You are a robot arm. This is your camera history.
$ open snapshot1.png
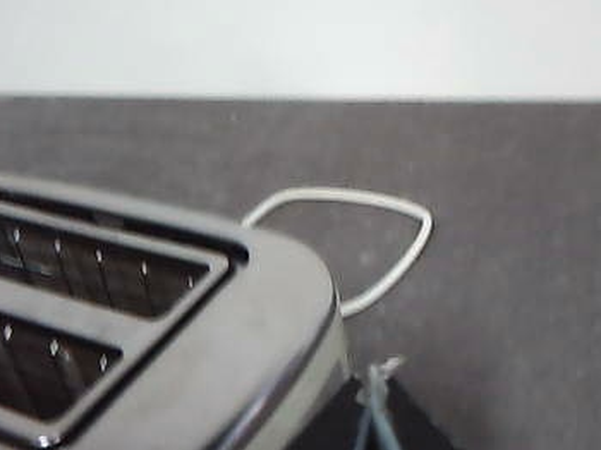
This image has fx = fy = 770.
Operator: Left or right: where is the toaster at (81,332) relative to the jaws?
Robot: left
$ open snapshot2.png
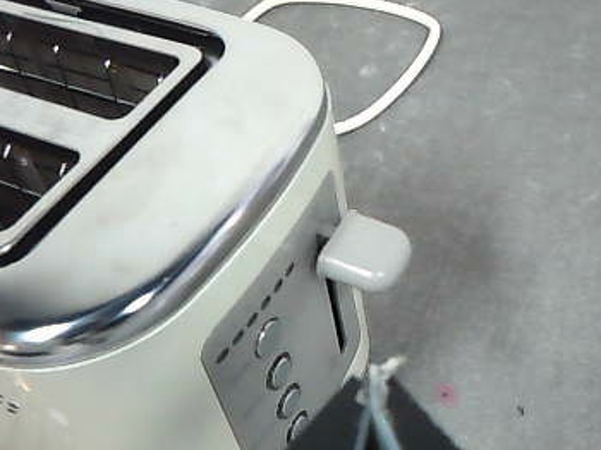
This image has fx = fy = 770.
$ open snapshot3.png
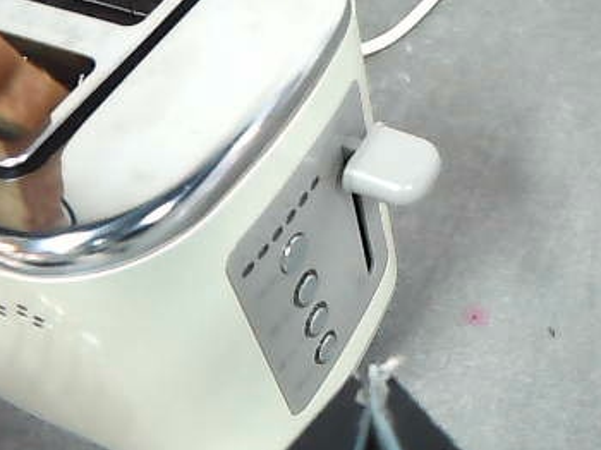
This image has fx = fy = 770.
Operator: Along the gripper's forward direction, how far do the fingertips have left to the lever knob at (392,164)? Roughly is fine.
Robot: 144 millimeters
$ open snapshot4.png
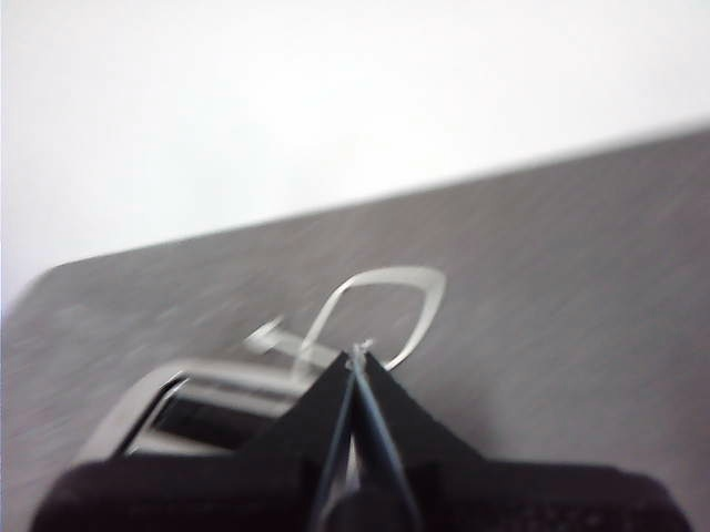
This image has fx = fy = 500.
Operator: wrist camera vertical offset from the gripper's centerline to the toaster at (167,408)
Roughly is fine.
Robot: down: 189 millimeters
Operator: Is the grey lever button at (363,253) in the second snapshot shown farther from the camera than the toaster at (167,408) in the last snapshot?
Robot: nope
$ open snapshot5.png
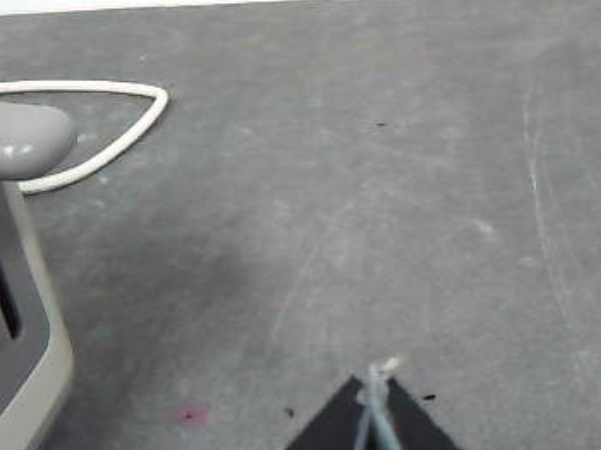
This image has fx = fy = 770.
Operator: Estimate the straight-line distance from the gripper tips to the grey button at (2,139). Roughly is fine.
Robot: 124 millimeters
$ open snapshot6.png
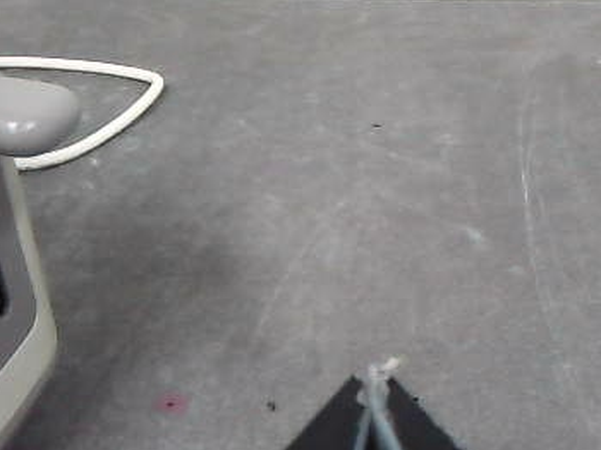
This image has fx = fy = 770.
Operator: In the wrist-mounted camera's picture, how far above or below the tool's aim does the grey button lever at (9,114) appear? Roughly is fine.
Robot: up: 31 millimeters
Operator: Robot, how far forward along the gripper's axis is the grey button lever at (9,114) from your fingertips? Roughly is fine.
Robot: 82 millimeters
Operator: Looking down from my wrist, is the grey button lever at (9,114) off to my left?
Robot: yep
